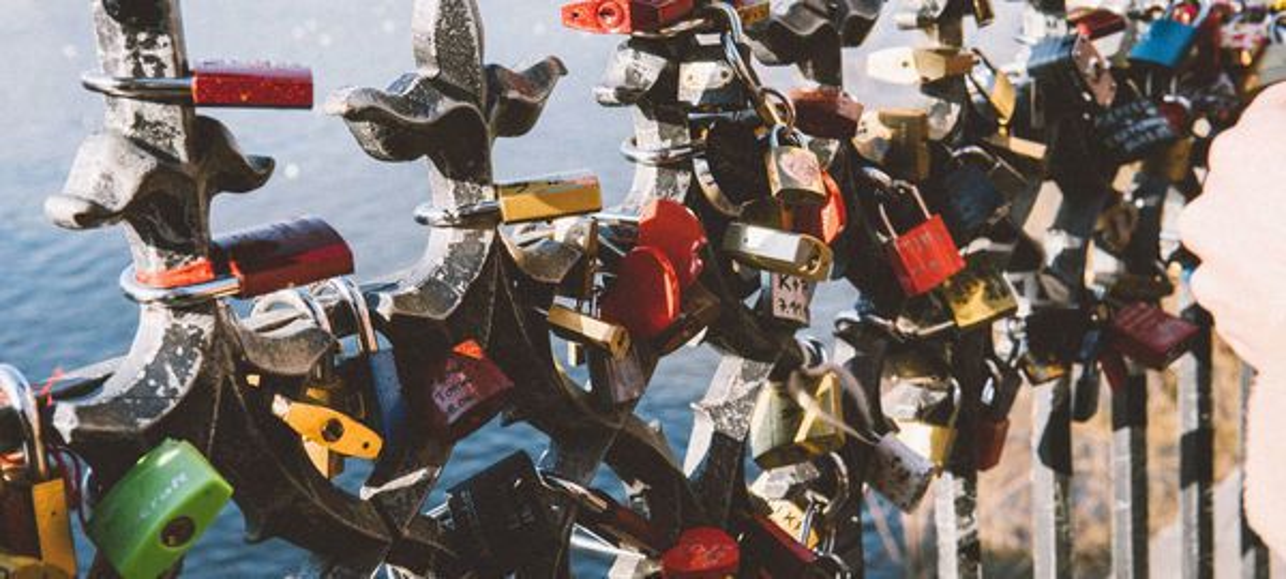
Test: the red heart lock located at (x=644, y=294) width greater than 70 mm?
no
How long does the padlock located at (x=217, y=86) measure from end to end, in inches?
2.7 in
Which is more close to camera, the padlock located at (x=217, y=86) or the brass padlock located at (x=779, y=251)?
the padlock
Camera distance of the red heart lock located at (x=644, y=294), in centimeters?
67.6 cm
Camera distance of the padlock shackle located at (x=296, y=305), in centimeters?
59.1 cm
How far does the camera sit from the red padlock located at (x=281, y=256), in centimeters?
56.0 cm
